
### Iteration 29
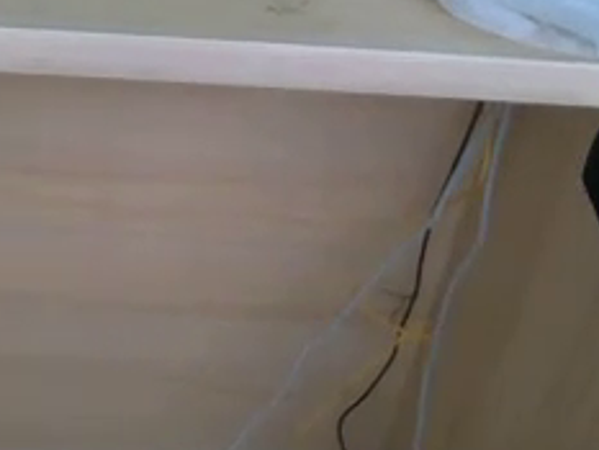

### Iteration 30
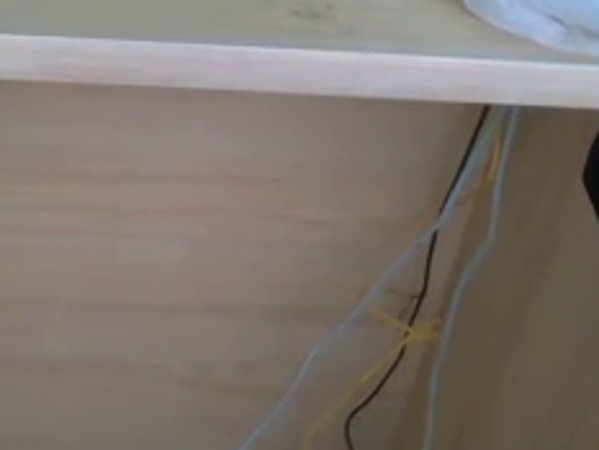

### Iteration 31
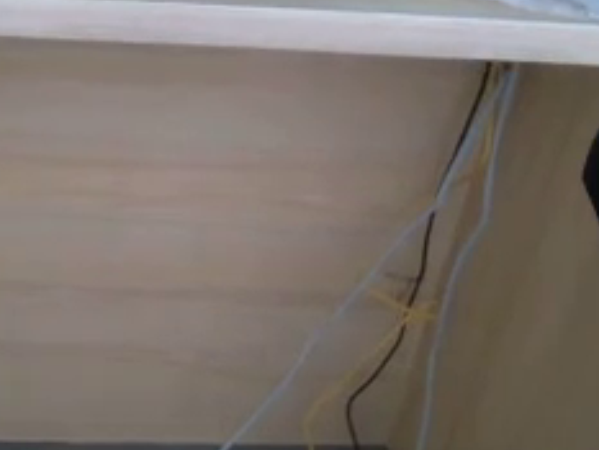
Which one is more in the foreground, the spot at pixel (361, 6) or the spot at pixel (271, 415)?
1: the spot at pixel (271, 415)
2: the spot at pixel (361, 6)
2
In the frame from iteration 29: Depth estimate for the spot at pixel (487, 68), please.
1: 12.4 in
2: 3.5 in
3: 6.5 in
1
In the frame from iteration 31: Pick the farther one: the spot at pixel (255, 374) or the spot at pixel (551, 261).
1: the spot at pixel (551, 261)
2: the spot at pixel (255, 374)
2
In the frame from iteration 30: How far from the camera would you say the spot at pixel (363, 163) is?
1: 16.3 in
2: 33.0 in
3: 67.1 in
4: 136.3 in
2
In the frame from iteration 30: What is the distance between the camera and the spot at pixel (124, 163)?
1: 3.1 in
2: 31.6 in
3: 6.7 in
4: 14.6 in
2
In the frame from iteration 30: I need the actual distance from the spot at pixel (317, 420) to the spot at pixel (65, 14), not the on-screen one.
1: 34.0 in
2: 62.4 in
1
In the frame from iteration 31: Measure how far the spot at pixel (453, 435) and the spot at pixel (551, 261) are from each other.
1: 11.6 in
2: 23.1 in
1
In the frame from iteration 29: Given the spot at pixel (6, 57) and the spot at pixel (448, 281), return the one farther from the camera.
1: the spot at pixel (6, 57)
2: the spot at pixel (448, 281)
2
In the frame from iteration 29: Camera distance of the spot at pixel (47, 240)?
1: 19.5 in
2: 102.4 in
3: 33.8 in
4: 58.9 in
3
